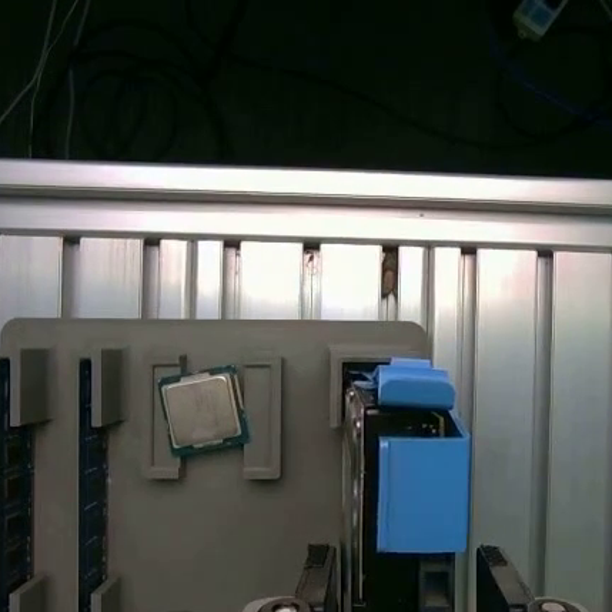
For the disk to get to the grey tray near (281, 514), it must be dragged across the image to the left.
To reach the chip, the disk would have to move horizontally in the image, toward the left.
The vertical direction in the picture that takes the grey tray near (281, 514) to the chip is up.
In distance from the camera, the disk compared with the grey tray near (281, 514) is closer.
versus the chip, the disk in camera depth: closer
